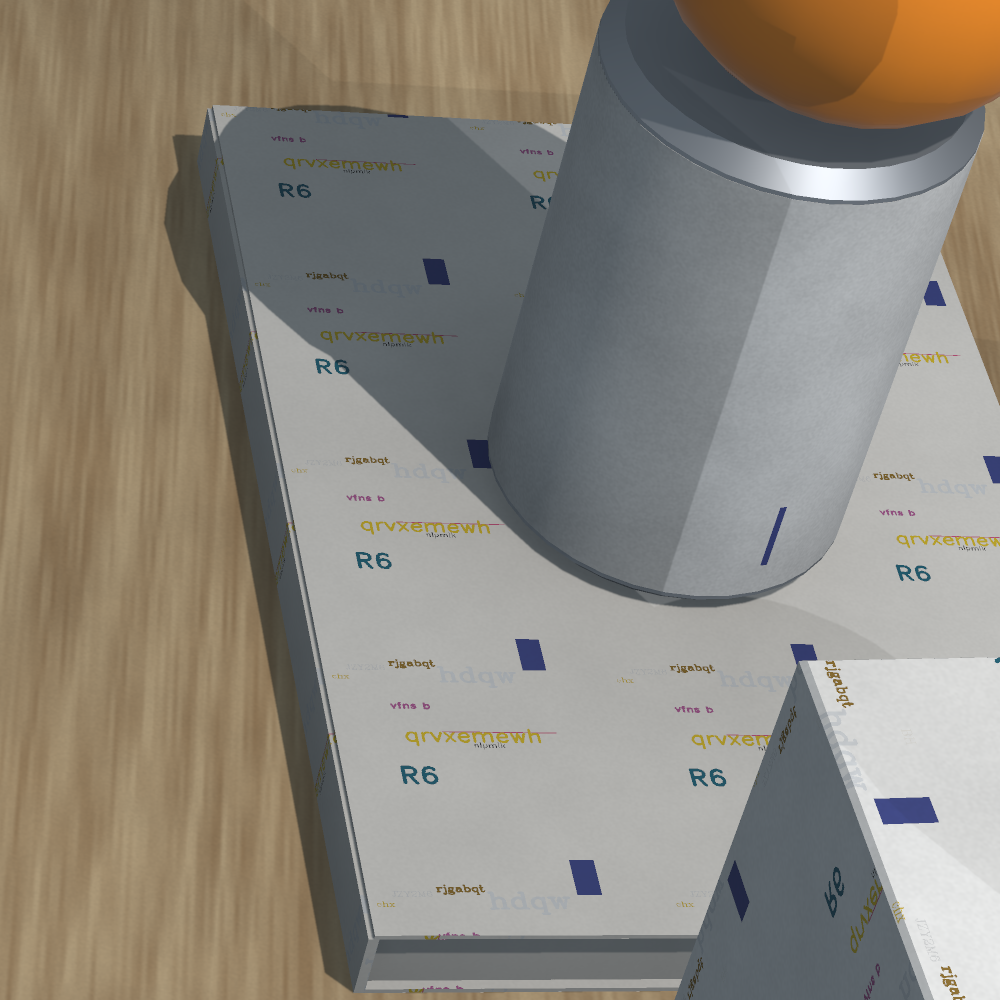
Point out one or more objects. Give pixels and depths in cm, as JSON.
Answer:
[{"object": "can", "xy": [712, 317], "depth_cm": 73.2}]

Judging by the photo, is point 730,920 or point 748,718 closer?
point 730,920

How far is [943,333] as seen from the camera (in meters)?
0.86

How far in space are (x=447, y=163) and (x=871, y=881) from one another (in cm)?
39.4

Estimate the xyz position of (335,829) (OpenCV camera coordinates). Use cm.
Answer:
(-3.0, 6.1, 73.3)

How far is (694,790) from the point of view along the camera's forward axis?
74.8cm

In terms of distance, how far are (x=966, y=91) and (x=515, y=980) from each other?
0.18 metres

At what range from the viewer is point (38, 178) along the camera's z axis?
86.4cm

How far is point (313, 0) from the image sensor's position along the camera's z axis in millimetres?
933

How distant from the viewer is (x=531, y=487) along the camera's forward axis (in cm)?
78.0

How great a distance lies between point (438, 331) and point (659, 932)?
0.16m

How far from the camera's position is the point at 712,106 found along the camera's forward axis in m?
0.72

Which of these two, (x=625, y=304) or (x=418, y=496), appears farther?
(x=418, y=496)

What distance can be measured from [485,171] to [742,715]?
0.537 feet

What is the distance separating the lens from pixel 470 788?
73.6 centimetres

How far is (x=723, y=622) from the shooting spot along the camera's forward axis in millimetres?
783

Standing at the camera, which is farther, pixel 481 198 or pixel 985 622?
pixel 481 198

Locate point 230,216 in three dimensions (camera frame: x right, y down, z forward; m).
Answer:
(-0.057, -0.060, 0.845)
